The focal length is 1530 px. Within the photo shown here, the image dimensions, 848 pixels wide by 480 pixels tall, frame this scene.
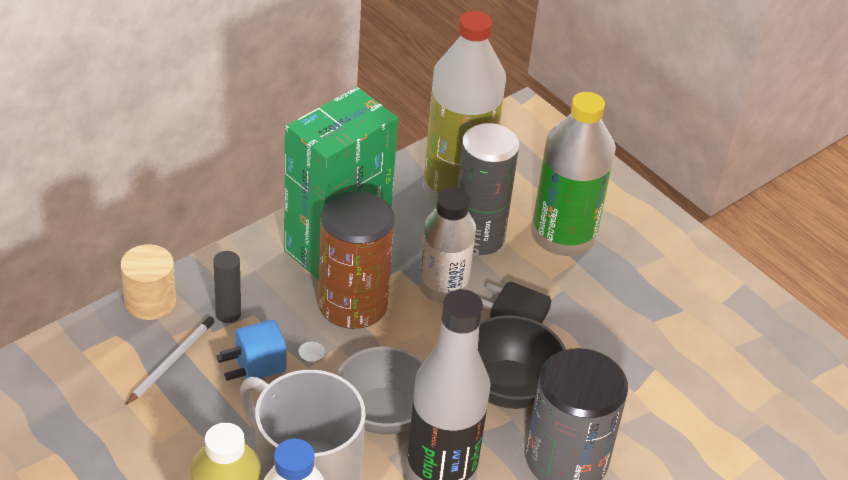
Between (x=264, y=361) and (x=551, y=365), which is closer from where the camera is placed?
(x=551, y=365)

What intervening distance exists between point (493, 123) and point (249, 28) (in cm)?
45.1

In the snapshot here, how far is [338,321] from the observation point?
56.15 inches

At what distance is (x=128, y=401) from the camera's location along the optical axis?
135.0 centimetres

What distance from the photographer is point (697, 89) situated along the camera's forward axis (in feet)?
8.889

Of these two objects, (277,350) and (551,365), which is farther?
(277,350)

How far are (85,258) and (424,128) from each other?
117.8 cm

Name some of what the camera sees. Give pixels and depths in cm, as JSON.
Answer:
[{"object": "bowl", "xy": [515, 357], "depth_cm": 141.6}]

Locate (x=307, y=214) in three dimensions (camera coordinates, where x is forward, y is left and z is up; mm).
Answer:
(1430, 109, 24)

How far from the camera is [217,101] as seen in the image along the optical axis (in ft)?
6.106

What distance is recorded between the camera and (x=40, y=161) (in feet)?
5.666

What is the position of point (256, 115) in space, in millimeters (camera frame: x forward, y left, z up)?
(1925, 210, 156)

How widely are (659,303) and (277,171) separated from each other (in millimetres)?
698

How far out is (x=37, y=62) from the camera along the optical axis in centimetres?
163.7

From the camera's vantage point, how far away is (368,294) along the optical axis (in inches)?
55.13

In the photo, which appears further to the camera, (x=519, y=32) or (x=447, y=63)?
(x=519, y=32)

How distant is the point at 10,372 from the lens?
137.1 centimetres

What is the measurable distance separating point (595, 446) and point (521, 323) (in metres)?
0.170
